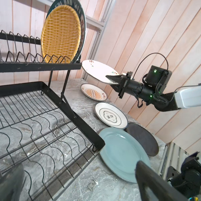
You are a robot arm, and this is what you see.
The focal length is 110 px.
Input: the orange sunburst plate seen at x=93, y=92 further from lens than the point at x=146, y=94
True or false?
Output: True.
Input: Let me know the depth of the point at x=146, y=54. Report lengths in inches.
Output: 29.5
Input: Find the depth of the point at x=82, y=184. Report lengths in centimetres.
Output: 32.0
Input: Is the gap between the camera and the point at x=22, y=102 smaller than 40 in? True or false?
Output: True.
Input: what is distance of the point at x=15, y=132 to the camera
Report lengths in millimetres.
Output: 332
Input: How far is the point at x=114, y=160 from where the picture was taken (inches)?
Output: 16.9
